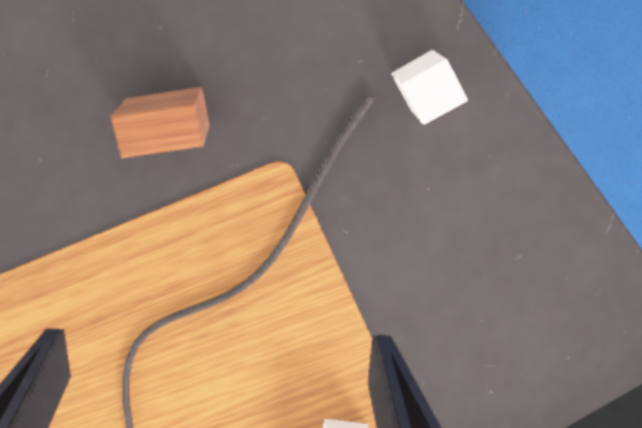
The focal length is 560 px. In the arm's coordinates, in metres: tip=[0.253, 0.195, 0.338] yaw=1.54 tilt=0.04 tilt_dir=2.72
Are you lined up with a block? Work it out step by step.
Block: at (160, 123)
Where the gripper would land: (250, 63)
Offset right in the picture ≈ -0.056 m
Offset up in the picture ≈ -0.029 m
Picture right, in the arm's axes = (cos(yaw), sin(yaw)) = (cos(1.54), sin(1.54)) = (0.031, 1.000)
Picture up, in the arm's axes = (-sin(yaw), cos(yaw)) = (-1.000, 0.031)
Move = offset right × picture right + offset up × picture up = -0.056 × (0.031, 1.000) + (-0.029) × (-1.000, 0.031) = (0.027, -0.057) m
New position = tip + move = (0.253, 0.195) + (0.027, -0.057) = (0.280, 0.138) m
Length of the move = √(0.027² + (-0.057)²) = 0.063 m
Lined up (within 0.02 m)? 0.063 ≥ 0.02, so no
